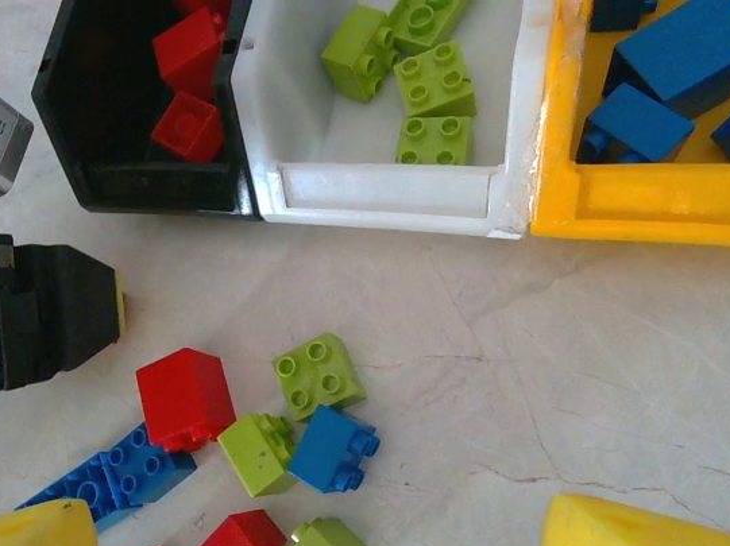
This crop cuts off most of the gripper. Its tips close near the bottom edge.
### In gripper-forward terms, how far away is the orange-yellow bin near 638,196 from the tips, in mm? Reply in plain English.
The gripper's remaining advance to be level with the orange-yellow bin near 638,196 is 120 millimeters.

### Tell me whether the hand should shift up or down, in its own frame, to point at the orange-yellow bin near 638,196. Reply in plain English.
To aim directly at the orange-yellow bin near 638,196, the end effector must shift, in its own frame, up.

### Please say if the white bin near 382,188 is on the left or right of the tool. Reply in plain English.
Horizontally, the white bin near 382,188 is offset from the gripper to the right.

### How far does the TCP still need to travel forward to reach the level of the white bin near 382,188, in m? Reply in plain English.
The forward offset of the white bin near 382,188 from the gripper's fingertips along the gripper's pointing direction is 0.160 meters.

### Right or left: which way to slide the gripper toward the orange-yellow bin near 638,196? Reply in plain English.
To center on the orange-yellow bin near 638,196, the arm must translate right.

